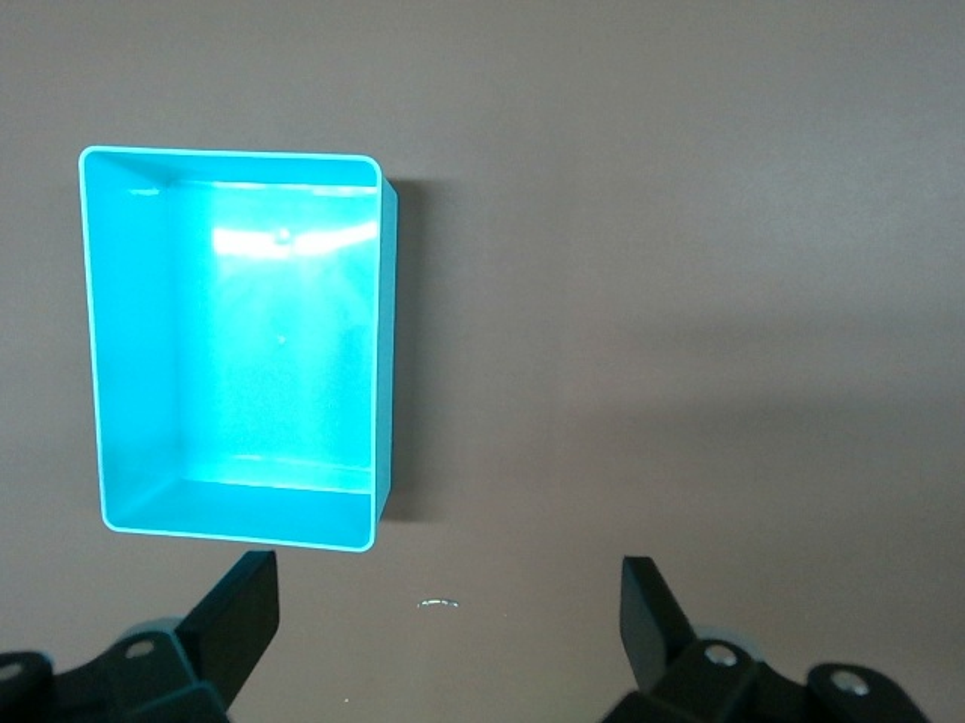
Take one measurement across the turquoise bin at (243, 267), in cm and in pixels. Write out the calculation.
Actual span ~ 24.7 cm
Edges: (92, 345), (392, 352)
Span in the image = sqrt((392 - 92)**2 + (352 - 345)**2) = 300 px
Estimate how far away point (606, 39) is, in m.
0.52
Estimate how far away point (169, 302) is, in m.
0.56
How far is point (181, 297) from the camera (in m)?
0.57
